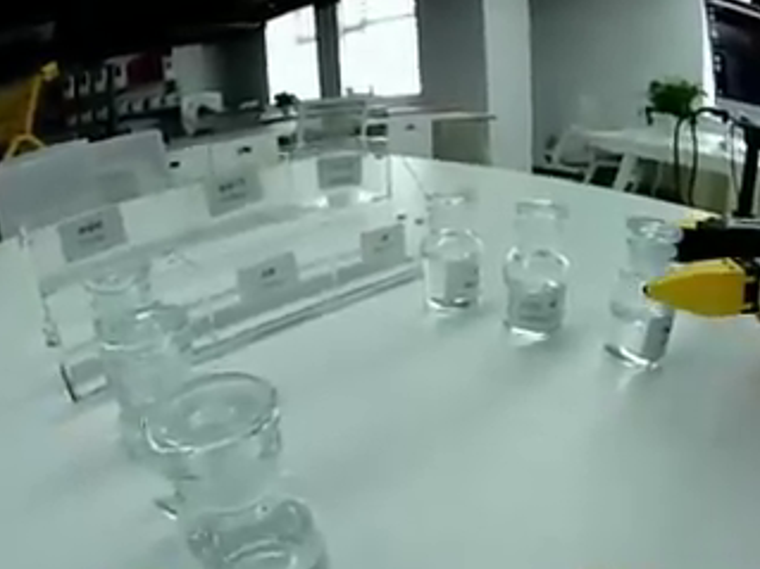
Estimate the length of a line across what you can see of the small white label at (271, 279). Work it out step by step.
True size ~ 4.8 cm
Edge pixels: (239, 292), (297, 269)
Size in the image = sqrt((297 - 239)**2 + (292 - 269)**2) = 62 px
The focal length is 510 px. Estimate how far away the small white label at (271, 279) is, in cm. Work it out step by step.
Distance from the camera = focal length * true size / size in the image = 510 * 4.8 / 62 = 39.5 cm
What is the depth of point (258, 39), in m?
5.094
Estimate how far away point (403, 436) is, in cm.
25.6
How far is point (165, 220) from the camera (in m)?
0.351
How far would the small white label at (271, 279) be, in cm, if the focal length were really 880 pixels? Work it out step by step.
Distance from the camera = focal length * true size / size in the image = 880 * 4.8 / 62 = 68.1 cm
